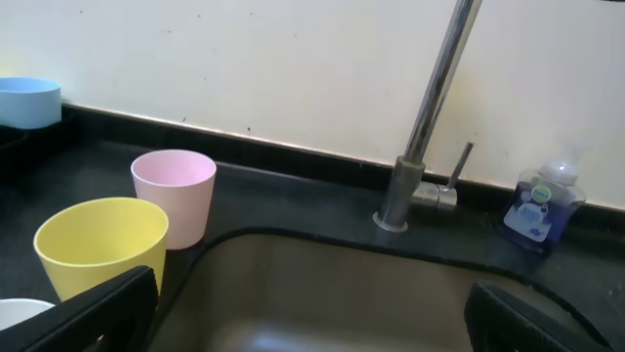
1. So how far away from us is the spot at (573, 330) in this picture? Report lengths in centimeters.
35.8 centimeters
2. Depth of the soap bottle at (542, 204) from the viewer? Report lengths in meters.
0.439 meters
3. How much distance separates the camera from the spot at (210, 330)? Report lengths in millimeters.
385 millimeters
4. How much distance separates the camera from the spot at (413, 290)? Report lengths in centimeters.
41.7 centimeters
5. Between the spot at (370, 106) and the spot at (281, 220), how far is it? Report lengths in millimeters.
221 millimeters
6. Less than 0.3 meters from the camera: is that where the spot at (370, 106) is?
no
